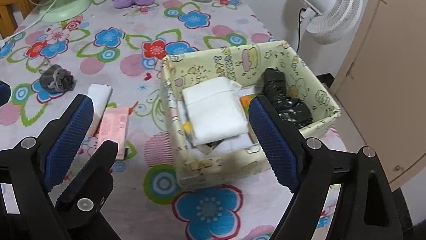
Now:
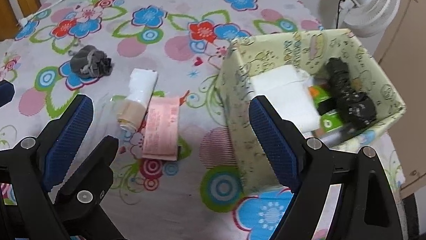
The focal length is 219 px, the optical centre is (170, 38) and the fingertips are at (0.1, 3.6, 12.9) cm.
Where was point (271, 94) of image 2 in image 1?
[200, 103]
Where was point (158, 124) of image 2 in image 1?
[109, 129]
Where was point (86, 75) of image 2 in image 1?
[53, 90]
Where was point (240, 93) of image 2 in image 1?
[166, 102]
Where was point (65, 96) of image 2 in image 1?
[36, 109]
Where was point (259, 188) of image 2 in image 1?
[195, 184]
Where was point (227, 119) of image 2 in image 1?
[168, 125]
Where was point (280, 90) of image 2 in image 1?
[208, 100]
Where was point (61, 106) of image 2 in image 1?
[32, 117]
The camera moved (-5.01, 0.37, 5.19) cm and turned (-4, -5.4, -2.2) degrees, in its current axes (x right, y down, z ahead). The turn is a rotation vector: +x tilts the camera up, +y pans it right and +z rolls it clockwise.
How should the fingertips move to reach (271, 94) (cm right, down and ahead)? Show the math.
Same point in image 1: (200, 103)
Lens distortion: too large to triangulate
Depth ≈ 21.8 cm
Right of the camera ≈ 11.1 cm
Down from the camera ≈ 6.1 cm
Offset = (right, down, depth) - fingertips = (11.1, 6.1, 21.8) - (0.1, 3.6, 12.9) = (11.0, 2.5, 8.9) cm
Between the fingers? no
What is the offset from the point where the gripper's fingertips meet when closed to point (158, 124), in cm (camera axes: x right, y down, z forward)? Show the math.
Same point in image 1: (109, 129)
Lens distortion: too large to triangulate
Depth ≈ 25.2 cm
Right of the camera ≈ -1.5 cm
Down from the camera ≈ 10.4 cm
Offset = (right, down, depth) - fingertips = (-1.5, 10.4, 25.2) - (0.1, 3.6, 12.9) = (-1.6, 6.8, 12.3) cm
Between the fingers? no
